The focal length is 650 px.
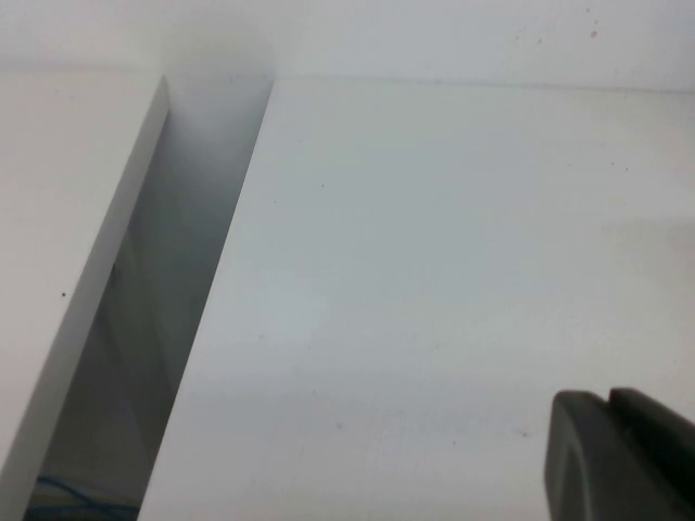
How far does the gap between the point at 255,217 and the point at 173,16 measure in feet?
0.68

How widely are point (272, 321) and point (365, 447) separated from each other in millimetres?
90

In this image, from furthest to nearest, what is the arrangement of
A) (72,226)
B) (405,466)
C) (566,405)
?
(72,226), (405,466), (566,405)

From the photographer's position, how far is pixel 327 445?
0.958 ft

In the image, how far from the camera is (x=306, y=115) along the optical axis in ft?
1.72

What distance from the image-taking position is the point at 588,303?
0.37 m

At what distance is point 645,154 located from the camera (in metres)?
0.50

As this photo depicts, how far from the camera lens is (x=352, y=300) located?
364 mm

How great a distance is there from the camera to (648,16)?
1.752 feet

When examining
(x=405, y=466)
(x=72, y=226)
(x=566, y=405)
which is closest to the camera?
(x=566, y=405)

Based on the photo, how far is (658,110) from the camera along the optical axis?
55.5 centimetres

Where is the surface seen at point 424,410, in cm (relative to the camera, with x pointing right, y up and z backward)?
(3.8, -6.6, -30.7)

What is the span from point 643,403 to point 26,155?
0.45 m

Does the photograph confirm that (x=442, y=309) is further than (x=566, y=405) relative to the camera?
Yes

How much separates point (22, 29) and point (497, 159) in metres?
0.39

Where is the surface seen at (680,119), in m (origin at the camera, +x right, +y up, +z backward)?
(0.276, 0.123, -0.543)

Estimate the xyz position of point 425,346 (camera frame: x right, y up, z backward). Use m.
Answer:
(0.042, -0.040, -0.339)

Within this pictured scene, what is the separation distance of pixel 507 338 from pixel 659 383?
0.246 ft

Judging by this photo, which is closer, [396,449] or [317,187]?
[396,449]

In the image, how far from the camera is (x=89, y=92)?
52.4 centimetres

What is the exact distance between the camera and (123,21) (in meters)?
0.52

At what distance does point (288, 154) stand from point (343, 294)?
154mm
